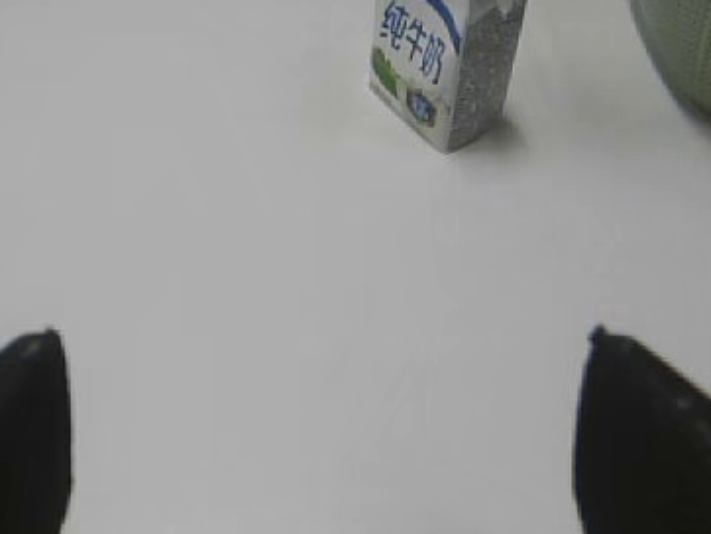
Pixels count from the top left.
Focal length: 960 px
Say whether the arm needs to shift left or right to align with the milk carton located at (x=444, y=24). right
